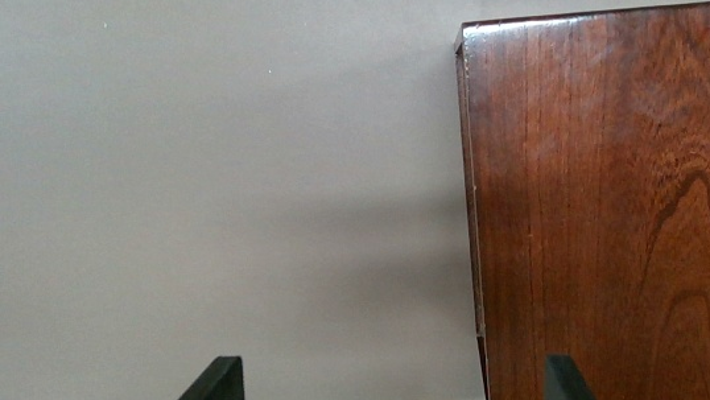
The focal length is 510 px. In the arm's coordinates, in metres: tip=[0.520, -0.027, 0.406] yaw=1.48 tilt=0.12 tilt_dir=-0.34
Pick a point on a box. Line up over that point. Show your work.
Box: pixel (661, 222)
Where the gripper would land: (428, 154)
Offset right in the image ≈ 0.172 m
Offset up in the image ≈ -0.015 m
Image right, in the arm's axes = (cos(yaw), sin(yaw)) = (cos(1.48), sin(1.48)) = (0.091, 0.996)
Image up, in the arm's axes = (-sin(yaw), cos(yaw)) = (-0.996, 0.091)
Move = offset right × image right + offset up × image up = 0.172 × (0.091, 0.996) + (-0.015) × (-0.996, 0.091) = (0.031, 0.170) m
Target = tip + move = (0.520, -0.027) + (0.031, 0.170) = (0.551, 0.143) m
Distance to move = √(0.031² + 0.170²) = 0.173 m
Lined up already (within 0.02 m)? 0.173 ≥ 0.02, so no
